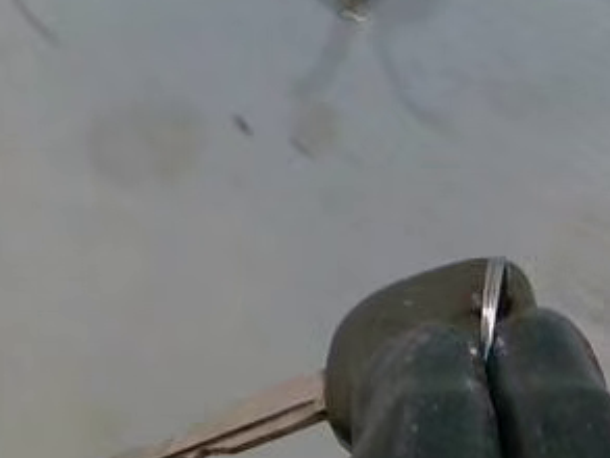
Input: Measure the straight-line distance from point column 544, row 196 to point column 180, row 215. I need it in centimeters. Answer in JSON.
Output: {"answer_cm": 19.6}
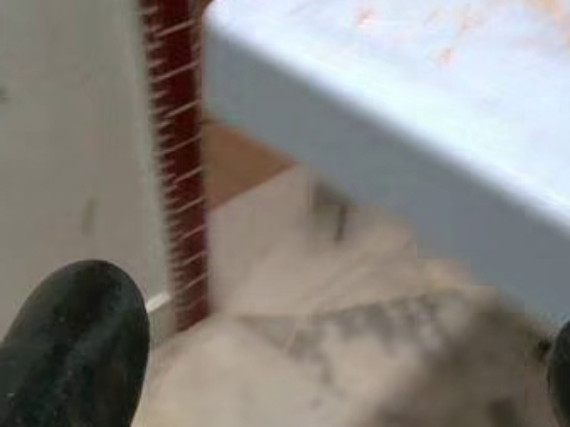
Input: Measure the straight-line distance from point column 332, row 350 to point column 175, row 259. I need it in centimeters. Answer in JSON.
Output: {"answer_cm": 26.8}
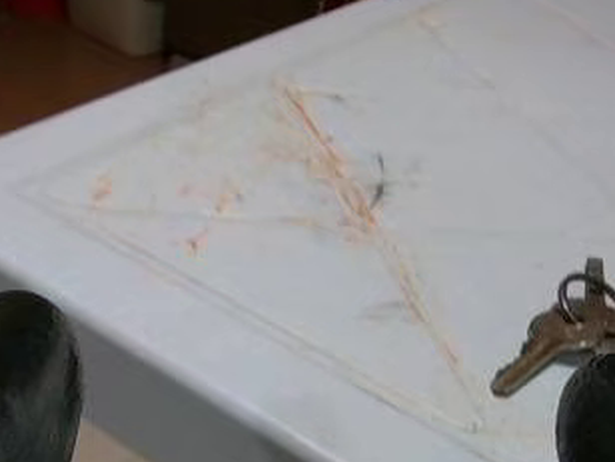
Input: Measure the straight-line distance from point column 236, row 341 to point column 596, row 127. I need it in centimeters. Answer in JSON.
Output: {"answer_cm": 24.6}
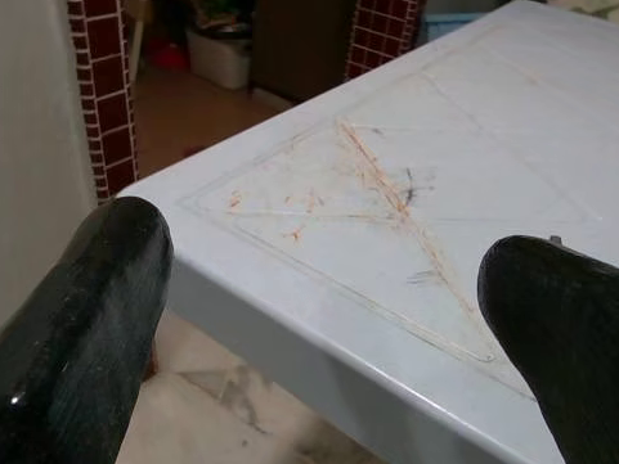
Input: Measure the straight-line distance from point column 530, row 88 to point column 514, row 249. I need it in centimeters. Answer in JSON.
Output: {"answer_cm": 44.2}
